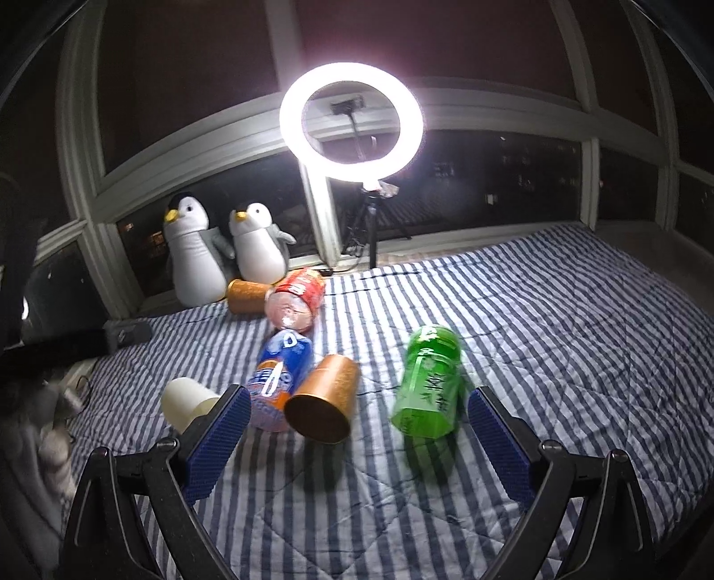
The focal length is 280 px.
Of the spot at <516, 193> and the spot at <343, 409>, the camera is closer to the spot at <343, 409>.
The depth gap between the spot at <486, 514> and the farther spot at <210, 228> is 415 mm.
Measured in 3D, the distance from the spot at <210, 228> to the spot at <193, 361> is 340 mm.
